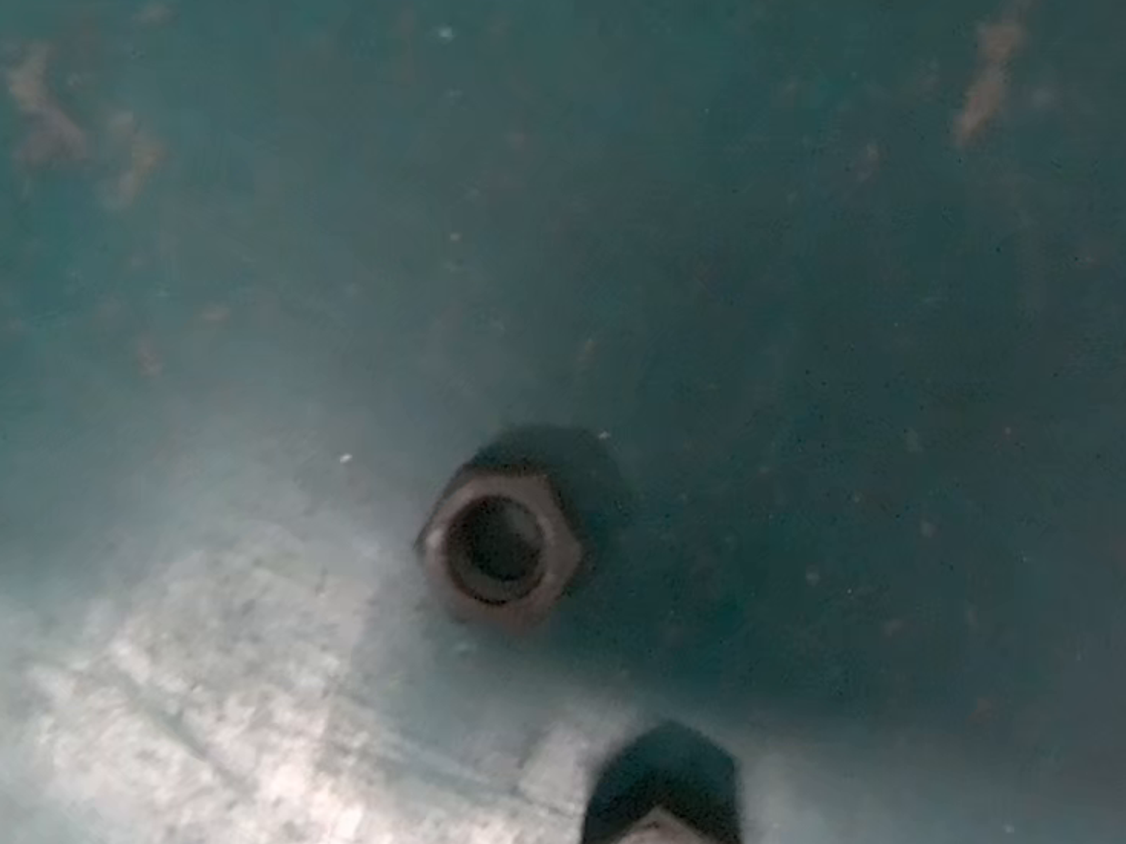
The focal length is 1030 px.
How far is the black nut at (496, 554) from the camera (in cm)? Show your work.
Actual size ≈ 2.0 cm
Opposite edges: (456, 615), (549, 476)
Size in the image = √((549 - 456)² + (615 - 476)²) = 167 px
Depth = focal length × actual size / size in the image = 1030 × 2.0 / 167 = 12.3 cm
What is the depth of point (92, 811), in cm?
14.2
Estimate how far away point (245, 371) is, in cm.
13.3
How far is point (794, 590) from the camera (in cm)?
13.1
